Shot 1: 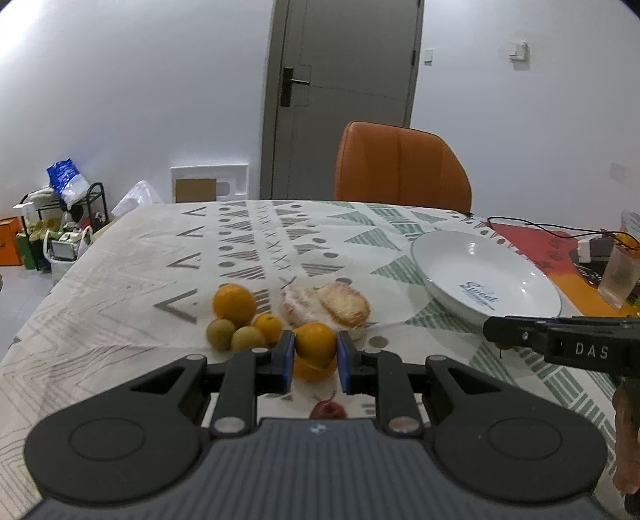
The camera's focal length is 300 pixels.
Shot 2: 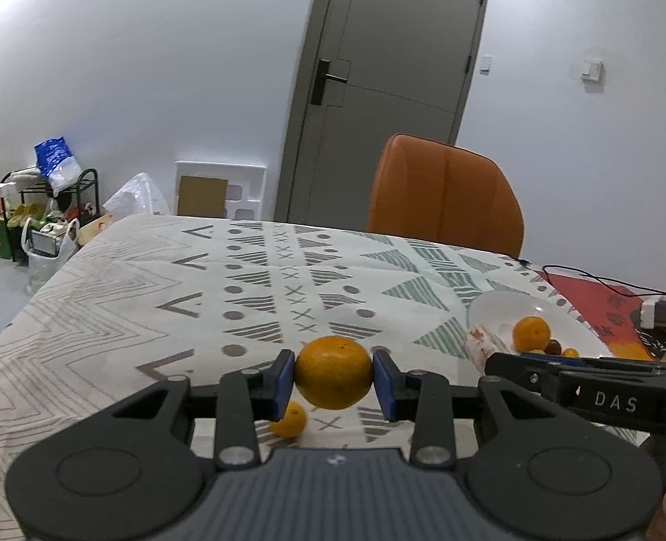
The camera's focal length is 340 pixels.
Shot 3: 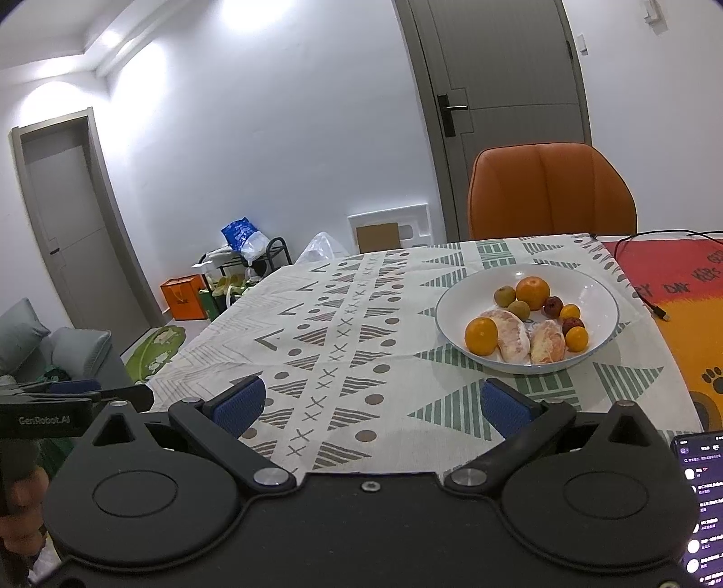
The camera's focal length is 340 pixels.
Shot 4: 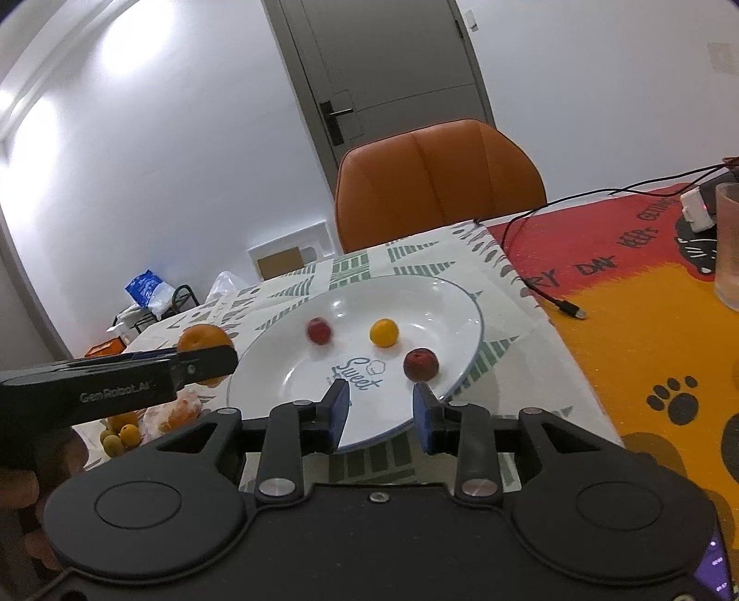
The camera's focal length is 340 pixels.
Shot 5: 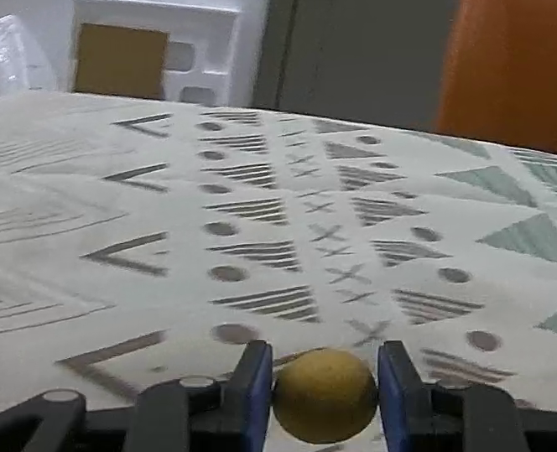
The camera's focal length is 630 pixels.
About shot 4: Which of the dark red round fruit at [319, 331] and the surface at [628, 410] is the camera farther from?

dark red round fruit at [319, 331]

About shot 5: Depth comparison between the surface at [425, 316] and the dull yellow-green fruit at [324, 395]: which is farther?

surface at [425, 316]

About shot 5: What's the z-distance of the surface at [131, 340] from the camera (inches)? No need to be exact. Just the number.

10

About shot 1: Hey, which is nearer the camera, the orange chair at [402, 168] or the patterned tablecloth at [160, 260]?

patterned tablecloth

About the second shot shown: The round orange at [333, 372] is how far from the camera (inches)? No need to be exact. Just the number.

5

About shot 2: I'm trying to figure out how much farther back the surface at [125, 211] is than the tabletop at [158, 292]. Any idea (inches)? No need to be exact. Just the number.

41

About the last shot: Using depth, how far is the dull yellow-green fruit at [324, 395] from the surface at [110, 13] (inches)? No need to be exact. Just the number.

65

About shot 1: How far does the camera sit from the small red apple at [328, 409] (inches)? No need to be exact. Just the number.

7

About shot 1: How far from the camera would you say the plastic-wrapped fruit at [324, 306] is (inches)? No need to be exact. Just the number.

11

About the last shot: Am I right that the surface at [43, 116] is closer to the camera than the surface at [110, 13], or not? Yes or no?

yes

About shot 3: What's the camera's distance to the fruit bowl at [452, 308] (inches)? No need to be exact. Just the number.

16

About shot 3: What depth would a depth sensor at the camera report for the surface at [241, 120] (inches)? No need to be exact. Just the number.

71

